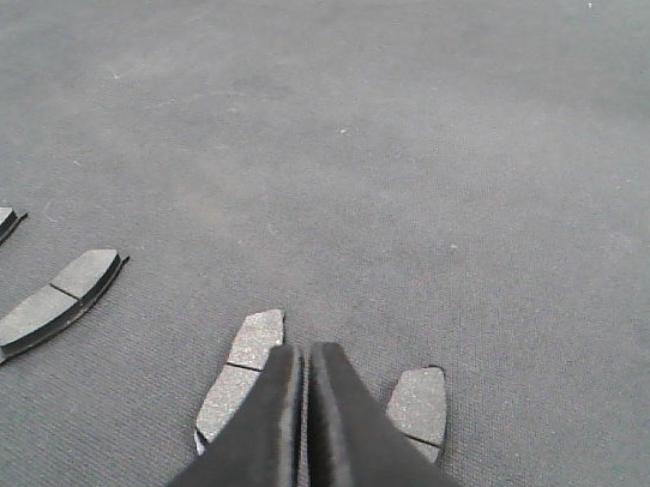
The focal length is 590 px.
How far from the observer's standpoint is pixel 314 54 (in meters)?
0.685

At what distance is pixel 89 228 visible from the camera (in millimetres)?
473

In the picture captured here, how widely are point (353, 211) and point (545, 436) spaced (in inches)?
8.65

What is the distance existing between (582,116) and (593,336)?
0.273 meters

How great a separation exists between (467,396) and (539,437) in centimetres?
4.3

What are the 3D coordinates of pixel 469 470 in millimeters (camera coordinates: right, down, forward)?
(77, 122, 324)

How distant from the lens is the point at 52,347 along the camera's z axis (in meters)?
0.389

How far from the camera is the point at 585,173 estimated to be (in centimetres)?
51.1

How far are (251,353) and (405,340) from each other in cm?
10.0

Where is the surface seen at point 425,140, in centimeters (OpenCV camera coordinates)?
(9.3, -9.5, 55.3)

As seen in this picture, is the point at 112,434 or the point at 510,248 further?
the point at 510,248

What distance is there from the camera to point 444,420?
13.03 inches

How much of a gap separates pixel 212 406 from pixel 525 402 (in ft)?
0.598

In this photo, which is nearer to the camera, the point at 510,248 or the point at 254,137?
the point at 510,248

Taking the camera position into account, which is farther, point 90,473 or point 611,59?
point 611,59

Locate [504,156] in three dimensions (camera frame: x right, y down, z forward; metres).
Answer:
(0.159, -0.077, 0.532)

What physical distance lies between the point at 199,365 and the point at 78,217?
190 mm

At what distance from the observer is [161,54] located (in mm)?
694

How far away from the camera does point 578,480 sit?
0.320 metres

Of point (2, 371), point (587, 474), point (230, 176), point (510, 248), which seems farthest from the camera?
point (230, 176)

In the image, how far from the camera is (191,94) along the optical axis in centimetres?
62.5

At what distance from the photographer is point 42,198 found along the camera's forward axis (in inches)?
19.76

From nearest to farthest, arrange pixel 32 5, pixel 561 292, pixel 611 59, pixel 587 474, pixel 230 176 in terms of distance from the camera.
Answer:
pixel 587 474
pixel 561 292
pixel 230 176
pixel 611 59
pixel 32 5
